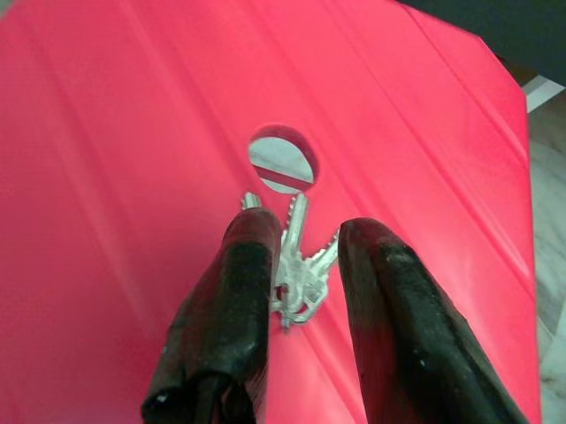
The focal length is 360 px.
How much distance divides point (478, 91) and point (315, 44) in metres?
0.098

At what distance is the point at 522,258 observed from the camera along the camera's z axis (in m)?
0.163

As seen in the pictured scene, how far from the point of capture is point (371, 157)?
162 mm

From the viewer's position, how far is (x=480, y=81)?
8.01 inches

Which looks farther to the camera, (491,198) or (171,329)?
(491,198)

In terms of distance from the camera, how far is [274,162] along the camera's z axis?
151 millimetres

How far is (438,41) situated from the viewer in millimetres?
207

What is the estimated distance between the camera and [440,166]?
0.171 m

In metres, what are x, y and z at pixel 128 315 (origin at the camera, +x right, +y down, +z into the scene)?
(-0.048, 0.034, 0.113)

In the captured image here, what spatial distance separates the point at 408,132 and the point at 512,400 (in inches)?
5.57

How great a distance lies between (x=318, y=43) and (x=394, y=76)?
43 millimetres

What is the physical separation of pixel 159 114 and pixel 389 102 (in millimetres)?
110

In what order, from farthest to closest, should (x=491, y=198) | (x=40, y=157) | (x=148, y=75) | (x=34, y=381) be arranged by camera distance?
(x=491, y=198) > (x=148, y=75) > (x=40, y=157) > (x=34, y=381)

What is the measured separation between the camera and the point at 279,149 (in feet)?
0.507

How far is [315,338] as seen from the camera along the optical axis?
12.5 cm

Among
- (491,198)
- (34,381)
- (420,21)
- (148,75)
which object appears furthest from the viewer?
(420,21)

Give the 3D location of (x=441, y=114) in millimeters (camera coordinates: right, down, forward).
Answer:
(85, -49, 185)

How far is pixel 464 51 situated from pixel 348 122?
0.339 feet

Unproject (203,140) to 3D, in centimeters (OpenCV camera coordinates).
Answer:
(-3.1, -2.7, 14.4)

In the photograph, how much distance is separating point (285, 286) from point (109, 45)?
0.409 ft

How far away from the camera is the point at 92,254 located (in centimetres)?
11.8

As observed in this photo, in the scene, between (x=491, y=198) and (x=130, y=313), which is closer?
(x=130, y=313)

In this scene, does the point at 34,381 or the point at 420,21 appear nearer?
the point at 34,381
